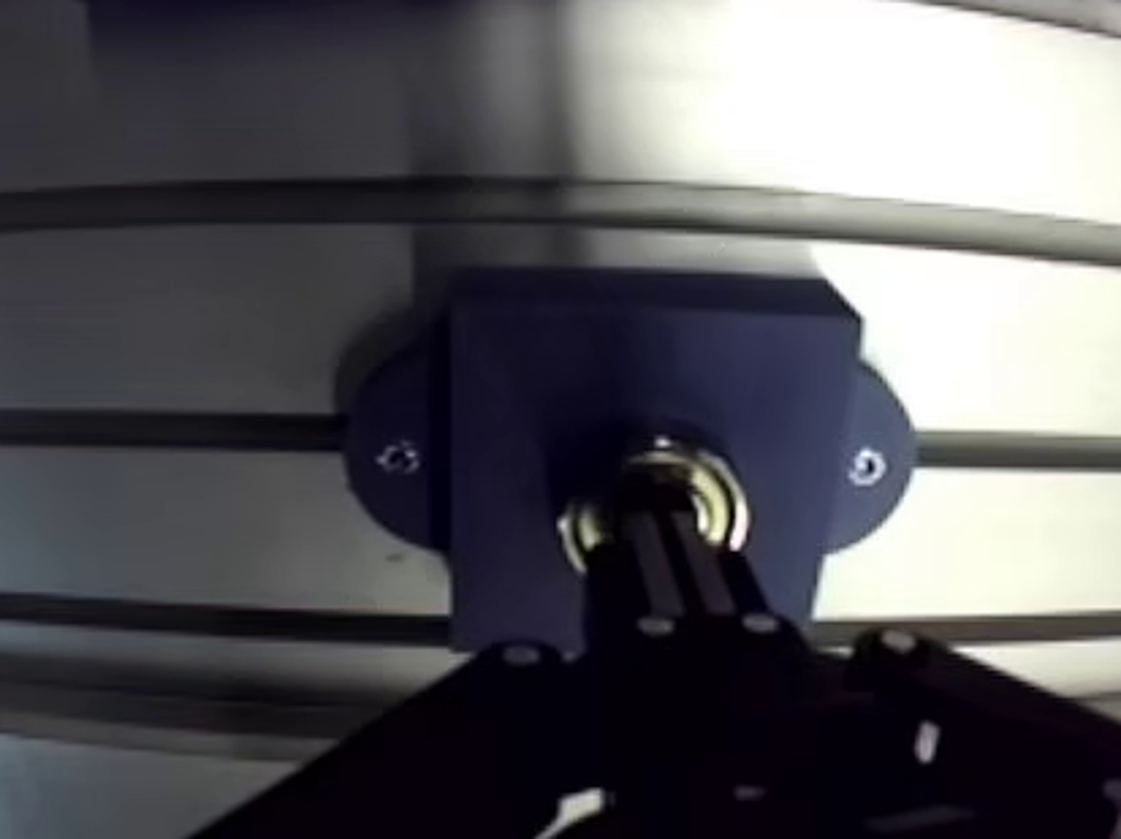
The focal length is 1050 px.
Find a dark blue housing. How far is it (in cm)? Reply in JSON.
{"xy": [525, 395], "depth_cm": 18.6}
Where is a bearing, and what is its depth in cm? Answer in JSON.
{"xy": [693, 479], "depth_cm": 18.1}
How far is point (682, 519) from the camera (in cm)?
17.0
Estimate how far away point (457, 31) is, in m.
0.180
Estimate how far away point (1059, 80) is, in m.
0.177
